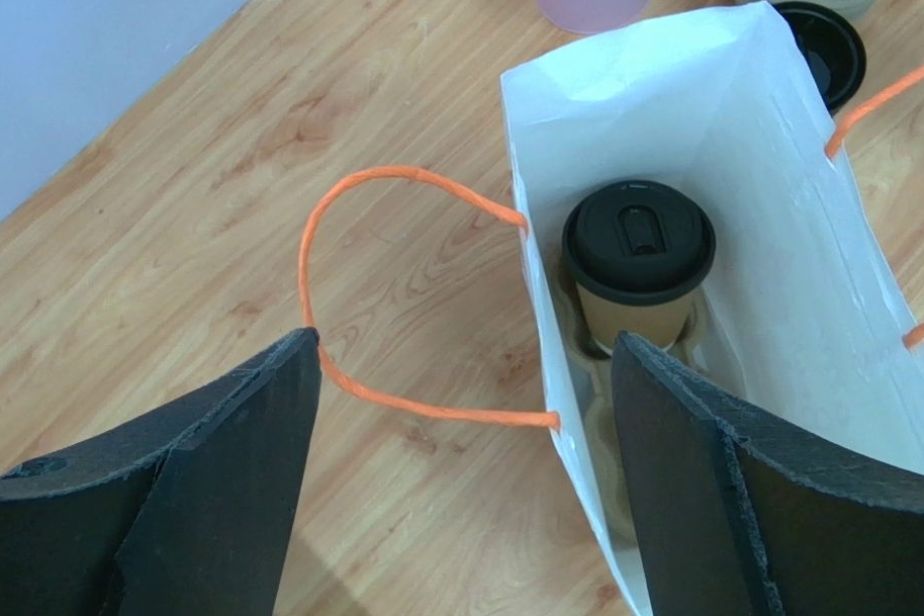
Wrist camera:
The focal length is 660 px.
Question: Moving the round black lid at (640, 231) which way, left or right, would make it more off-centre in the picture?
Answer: right

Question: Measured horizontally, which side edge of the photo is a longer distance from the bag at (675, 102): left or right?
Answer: left

